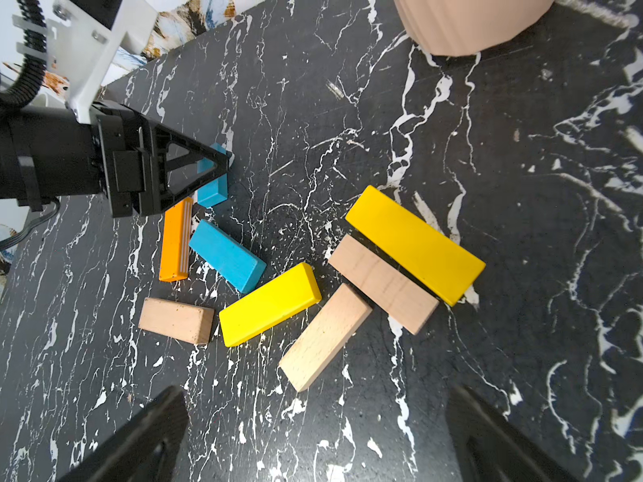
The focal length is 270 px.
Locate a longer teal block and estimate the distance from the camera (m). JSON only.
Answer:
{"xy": [227, 255], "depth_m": 0.249}

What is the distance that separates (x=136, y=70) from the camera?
1.543ft

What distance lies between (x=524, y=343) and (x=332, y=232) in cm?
14.1

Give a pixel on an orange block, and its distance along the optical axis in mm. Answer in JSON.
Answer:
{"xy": [176, 240], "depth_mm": 286}

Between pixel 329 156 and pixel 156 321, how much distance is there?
0.750 ft

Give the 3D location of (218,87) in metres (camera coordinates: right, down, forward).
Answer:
(-0.133, -0.184, 0.347)

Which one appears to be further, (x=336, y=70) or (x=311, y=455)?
(x=336, y=70)

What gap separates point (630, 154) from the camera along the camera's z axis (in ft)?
0.503

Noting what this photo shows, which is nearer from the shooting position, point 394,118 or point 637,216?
point 637,216

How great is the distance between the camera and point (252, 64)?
1.073ft

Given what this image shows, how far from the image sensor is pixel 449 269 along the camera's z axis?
0.540 ft

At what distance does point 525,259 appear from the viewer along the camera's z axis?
0.532ft

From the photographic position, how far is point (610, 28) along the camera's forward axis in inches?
6.80

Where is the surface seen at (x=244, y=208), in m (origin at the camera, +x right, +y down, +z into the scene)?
(-0.079, -0.031, 0.275)

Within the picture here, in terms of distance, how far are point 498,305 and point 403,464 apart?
10.6 cm

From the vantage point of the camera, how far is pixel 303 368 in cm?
19.1

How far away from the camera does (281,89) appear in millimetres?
293

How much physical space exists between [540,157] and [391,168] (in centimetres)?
9.3

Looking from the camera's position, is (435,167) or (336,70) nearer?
(435,167)
